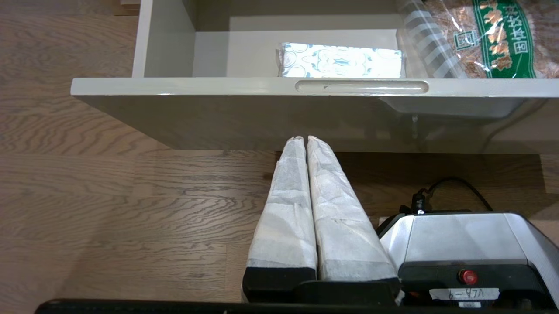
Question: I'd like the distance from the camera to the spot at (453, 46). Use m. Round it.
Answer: 0.47 metres or so.

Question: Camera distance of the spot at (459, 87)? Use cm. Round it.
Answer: Its depth is about 27 centimetres.

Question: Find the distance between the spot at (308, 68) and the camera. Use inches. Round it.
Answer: Close to 18 inches.

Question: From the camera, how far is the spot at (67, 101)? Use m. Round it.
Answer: Depth: 0.94 metres.

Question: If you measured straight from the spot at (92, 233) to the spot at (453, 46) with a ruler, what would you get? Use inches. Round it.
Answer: Approximately 40 inches.

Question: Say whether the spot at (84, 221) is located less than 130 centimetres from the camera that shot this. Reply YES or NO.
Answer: YES

